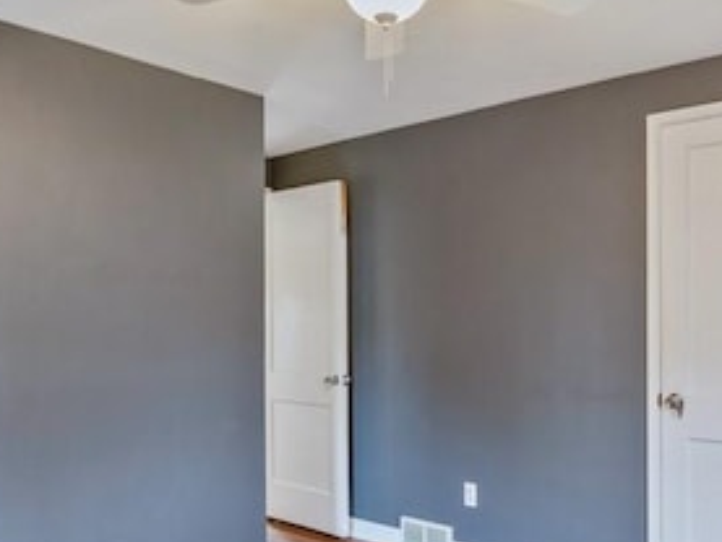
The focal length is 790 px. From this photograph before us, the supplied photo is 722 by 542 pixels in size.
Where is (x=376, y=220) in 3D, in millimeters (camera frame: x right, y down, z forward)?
(98, -266, 4396)

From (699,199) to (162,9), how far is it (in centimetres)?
213

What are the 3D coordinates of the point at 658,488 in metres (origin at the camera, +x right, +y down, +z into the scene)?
(1.25, 0.91, 3.14)

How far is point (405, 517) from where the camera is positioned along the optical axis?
415 cm

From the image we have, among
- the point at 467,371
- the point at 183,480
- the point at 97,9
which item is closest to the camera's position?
the point at 97,9

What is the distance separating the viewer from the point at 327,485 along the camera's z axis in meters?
4.45

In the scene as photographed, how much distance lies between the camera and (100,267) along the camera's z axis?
317 centimetres

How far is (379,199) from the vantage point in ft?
14.4

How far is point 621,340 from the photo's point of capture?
10.9 feet

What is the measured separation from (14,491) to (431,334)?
82.2 inches

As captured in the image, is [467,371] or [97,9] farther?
[467,371]

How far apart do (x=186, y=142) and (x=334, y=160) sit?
1333 mm

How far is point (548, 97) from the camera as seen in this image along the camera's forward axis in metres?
3.64

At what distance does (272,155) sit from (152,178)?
172cm

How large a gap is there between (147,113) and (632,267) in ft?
6.94

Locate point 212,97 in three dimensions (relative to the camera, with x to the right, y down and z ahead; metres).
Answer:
(-0.63, -0.74, 3.57)

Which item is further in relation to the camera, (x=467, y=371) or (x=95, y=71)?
(x=467, y=371)

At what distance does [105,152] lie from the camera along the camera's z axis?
322 centimetres

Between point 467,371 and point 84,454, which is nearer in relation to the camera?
point 84,454

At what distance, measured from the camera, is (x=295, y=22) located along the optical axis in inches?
112

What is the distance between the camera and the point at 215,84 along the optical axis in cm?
357

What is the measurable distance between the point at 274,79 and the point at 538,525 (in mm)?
2339

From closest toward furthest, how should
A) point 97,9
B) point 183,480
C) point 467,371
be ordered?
point 97,9 → point 183,480 → point 467,371
